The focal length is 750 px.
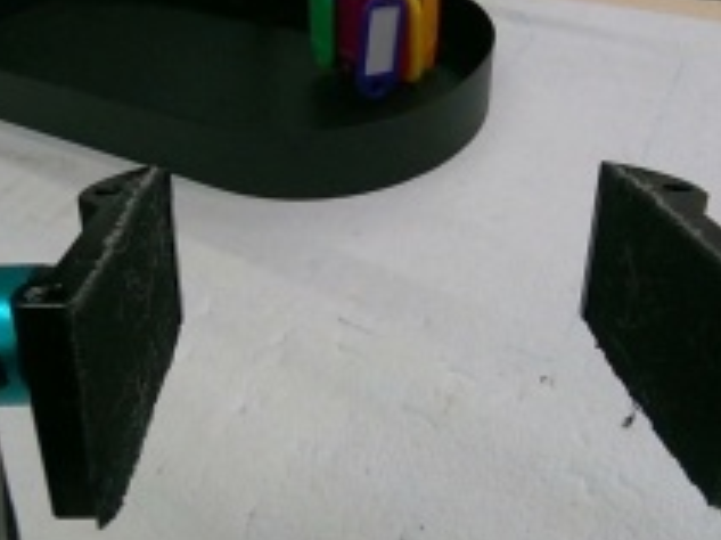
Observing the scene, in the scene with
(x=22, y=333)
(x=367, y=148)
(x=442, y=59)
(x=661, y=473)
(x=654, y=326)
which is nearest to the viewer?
(x=22, y=333)

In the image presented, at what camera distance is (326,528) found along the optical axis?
7.16 inches

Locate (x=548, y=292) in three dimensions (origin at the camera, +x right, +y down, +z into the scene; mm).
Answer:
(59, 7, 239)

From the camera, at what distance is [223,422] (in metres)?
0.21

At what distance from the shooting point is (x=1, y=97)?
325 mm

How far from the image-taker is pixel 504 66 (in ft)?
1.15

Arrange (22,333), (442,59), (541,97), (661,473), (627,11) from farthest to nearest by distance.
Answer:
(627,11)
(442,59)
(541,97)
(661,473)
(22,333)

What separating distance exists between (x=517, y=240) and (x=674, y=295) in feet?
0.56

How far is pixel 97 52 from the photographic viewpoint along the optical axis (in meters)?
0.39

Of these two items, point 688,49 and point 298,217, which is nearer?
point 298,217

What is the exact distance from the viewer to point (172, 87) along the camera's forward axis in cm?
35.1

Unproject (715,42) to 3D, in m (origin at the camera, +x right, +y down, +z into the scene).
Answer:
(0.169, -0.109, 0.360)

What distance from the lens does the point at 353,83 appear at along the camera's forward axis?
13.60 inches

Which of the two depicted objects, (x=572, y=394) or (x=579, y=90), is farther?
(x=579, y=90)

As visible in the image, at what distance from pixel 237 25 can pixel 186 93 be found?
0.240 ft

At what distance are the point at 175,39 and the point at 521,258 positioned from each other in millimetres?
239

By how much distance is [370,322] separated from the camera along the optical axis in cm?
23.2

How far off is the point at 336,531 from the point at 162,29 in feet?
1.03

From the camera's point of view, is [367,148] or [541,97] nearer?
[367,148]

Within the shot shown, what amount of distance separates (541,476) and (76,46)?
33.1 cm

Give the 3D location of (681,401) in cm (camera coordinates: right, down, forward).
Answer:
(3.8, 1.5, 8.9)

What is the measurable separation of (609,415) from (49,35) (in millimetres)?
355

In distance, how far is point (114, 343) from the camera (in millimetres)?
84
